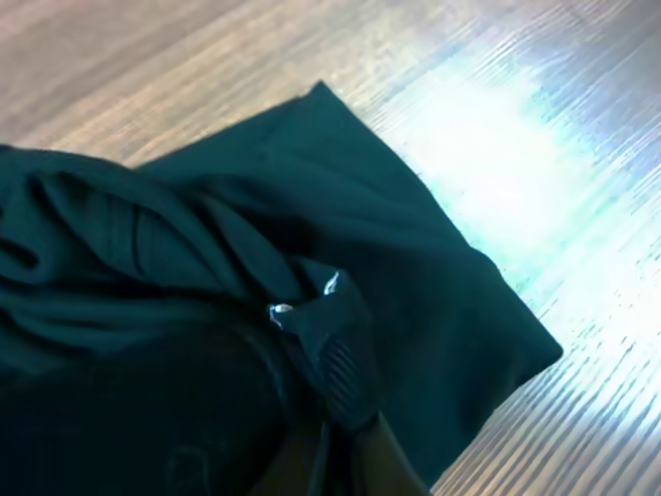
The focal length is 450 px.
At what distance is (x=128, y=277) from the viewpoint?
0.608 ft

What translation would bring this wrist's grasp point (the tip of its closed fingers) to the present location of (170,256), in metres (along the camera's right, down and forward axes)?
(-0.068, -0.030, 0.091)

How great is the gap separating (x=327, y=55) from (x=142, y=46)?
0.103 m

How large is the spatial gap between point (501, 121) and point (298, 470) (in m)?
0.261

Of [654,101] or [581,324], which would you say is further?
[654,101]

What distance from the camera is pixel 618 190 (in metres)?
0.271

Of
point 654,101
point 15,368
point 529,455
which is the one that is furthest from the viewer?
point 654,101

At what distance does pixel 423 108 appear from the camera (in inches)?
10.44

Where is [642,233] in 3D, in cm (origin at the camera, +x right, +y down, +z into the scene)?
(19.1, -0.9, 26.6)

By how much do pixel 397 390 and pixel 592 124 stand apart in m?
0.213

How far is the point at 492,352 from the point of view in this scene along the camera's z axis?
0.225 m

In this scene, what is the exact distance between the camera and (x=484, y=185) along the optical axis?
25.8cm

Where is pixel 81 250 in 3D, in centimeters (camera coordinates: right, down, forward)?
(-10.0, 0.1, 18.2)

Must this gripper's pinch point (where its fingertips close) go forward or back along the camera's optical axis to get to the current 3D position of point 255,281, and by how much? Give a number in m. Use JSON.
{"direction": "forward", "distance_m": 0.099}

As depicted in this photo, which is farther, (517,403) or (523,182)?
(523,182)

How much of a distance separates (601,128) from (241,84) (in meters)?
0.226

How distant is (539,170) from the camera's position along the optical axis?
26.7 cm

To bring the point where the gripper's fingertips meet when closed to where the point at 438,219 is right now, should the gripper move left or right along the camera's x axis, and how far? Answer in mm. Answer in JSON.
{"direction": "right", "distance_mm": 57}

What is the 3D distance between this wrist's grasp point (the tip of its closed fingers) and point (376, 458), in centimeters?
3.3

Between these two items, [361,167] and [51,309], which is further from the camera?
[361,167]

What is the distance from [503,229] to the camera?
0.254m

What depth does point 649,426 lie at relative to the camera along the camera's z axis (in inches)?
9.35

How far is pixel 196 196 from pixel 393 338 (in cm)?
11.4

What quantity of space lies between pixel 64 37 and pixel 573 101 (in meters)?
0.304

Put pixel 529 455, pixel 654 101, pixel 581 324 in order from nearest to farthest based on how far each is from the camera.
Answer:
pixel 529 455
pixel 581 324
pixel 654 101

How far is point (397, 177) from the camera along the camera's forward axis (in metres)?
0.248

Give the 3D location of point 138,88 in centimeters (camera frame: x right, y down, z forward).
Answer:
(-10.3, -8.6, 24.2)
